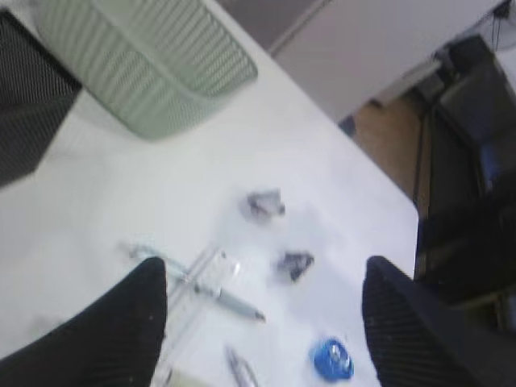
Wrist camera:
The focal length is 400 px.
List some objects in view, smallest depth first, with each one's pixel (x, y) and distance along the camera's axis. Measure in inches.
black mesh basket: [37, 93], 10.0 in
gray pen: [175, 268], 13.3 in
green plastic basket: [131, 104], 14.7 in
blue round object: [332, 361], 14.9 in

